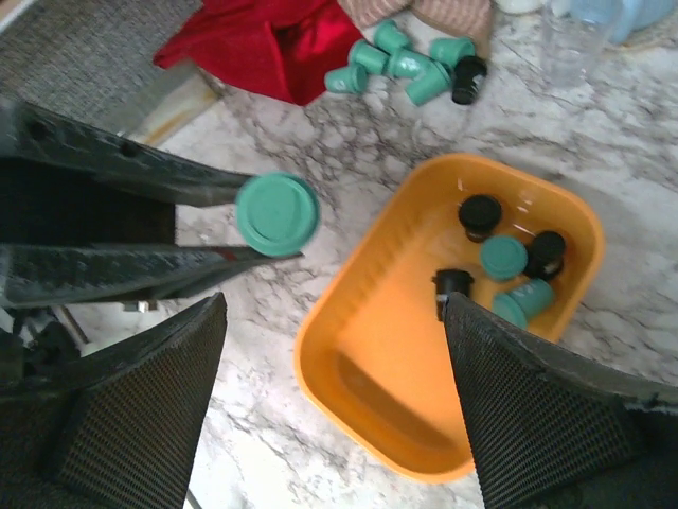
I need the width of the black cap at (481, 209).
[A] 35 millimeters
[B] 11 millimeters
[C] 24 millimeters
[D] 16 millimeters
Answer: [A] 35 millimeters
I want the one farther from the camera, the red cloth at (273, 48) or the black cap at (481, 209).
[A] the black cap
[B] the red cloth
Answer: [B] the red cloth
